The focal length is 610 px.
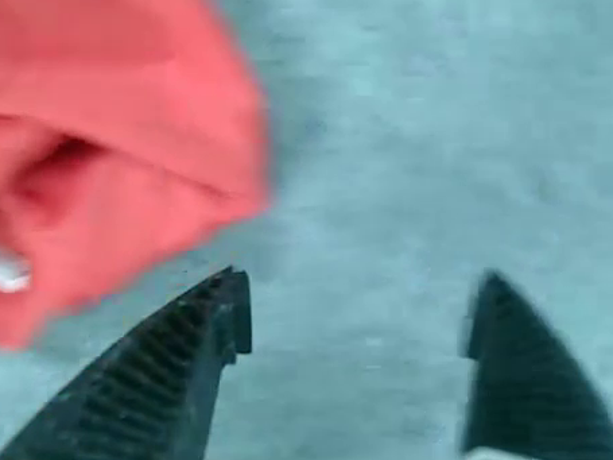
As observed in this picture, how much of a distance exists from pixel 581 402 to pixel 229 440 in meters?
0.172

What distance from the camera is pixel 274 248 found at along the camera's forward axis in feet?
0.735

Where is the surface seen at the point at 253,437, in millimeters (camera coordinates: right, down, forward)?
(-21, 81, 244)

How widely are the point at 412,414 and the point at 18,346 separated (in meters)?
0.157

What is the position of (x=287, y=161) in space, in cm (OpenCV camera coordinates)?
(-0.7, -2.5, 21.7)

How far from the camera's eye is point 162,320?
0.372ft

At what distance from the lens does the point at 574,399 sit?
9.6 centimetres

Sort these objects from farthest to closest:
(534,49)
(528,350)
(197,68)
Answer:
1. (534,49)
2. (197,68)
3. (528,350)

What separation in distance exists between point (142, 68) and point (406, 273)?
0.125 meters

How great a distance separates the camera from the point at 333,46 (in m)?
0.212

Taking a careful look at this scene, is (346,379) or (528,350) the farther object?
(346,379)

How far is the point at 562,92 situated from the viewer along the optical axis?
0.243 metres

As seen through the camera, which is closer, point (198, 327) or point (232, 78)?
point (198, 327)

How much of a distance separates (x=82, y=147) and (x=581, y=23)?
0.191 m

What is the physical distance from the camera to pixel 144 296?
0.711 feet

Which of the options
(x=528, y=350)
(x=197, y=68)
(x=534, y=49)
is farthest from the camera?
(x=534, y=49)

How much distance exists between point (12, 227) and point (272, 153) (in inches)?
3.44

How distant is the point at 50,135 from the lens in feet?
0.602

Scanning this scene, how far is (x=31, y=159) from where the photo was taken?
0.185 metres

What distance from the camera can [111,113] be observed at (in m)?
0.185

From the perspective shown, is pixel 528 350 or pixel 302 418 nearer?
pixel 528 350

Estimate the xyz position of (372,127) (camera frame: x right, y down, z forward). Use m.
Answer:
(0.024, -0.037, 0.223)

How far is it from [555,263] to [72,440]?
22.4 centimetres
